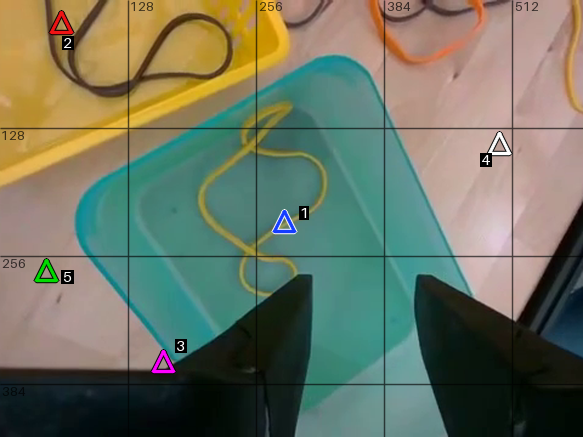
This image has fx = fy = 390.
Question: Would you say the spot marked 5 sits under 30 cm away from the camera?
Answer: yes

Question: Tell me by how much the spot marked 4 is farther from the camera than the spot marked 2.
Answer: 6.6 cm

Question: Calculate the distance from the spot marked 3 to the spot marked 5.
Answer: 7.7 cm

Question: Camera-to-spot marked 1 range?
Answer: 22.7 cm

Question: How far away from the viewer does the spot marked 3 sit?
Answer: 22.4 cm

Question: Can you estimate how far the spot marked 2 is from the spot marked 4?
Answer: 25.6 cm

